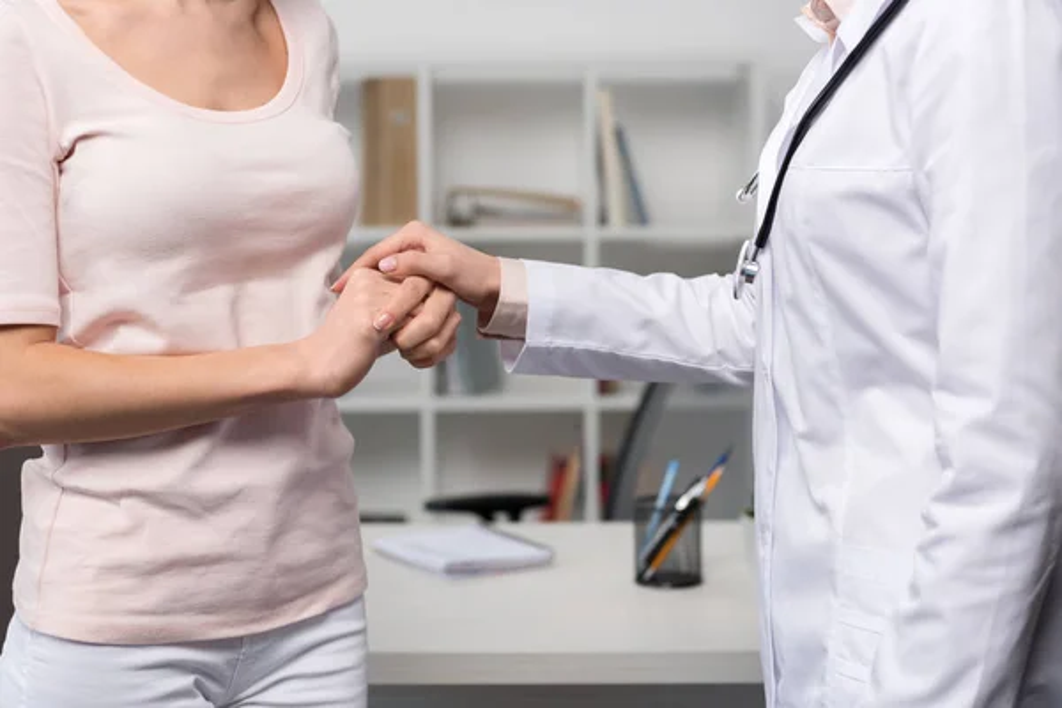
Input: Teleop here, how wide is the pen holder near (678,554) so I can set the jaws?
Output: 83 mm
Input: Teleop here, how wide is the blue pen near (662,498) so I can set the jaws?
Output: 11 mm
